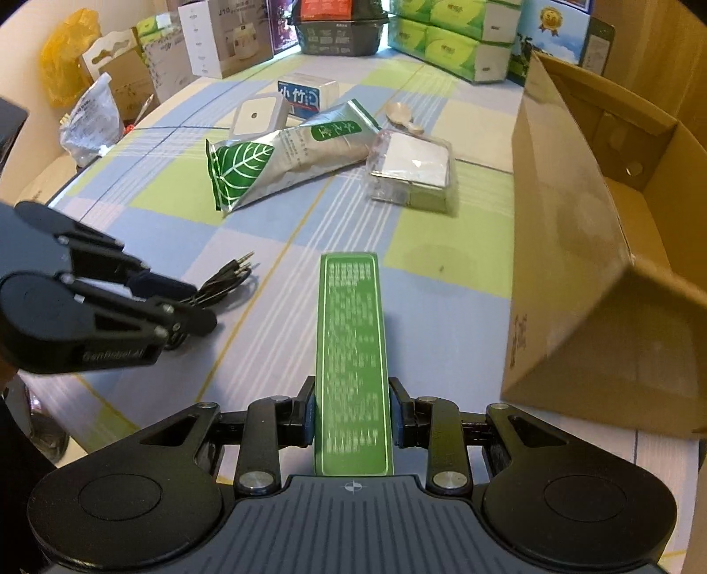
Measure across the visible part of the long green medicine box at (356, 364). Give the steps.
Real size ≈ 2.5 cm
Endpoints: (316, 364), (386, 364)
Size in pixels = 386 − 316 = 70 px
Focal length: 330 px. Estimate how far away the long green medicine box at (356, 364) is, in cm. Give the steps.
Distance from the camera = focal length × real size / size in pixels = 330 × 2.5 / 70 = 11.8 cm
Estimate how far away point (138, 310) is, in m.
0.13
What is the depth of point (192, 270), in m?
0.24
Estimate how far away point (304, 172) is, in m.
0.29
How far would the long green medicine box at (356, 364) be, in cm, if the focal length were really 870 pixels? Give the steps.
Distance from the camera = focal length × real size / size in pixels = 870 × 2.5 / 70 = 31.1 cm
